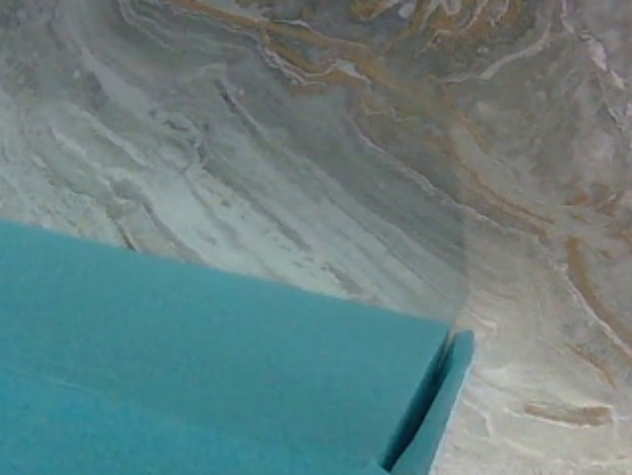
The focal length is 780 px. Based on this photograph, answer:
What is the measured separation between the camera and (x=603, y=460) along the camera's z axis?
215 millimetres

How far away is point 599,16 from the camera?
0.667 feet

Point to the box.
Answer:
(68,394)

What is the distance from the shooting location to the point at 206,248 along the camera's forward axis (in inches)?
9.49

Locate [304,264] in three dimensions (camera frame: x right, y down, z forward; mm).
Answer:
(-3, 8, 233)

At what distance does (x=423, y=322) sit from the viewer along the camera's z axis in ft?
0.724

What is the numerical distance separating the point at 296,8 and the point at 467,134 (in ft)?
0.194

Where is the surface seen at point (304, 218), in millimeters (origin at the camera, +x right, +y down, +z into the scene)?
(-3, -5, 231)

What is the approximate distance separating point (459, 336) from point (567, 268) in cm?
3.5

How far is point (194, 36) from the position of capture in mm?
234

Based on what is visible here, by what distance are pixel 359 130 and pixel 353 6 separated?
33 mm

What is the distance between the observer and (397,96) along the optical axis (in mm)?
220

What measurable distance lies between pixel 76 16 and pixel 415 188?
114 mm

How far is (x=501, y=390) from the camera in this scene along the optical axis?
0.725ft

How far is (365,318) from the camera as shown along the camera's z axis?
21.7 cm

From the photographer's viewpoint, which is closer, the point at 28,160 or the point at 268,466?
the point at 268,466

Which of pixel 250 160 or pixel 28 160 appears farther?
pixel 28 160
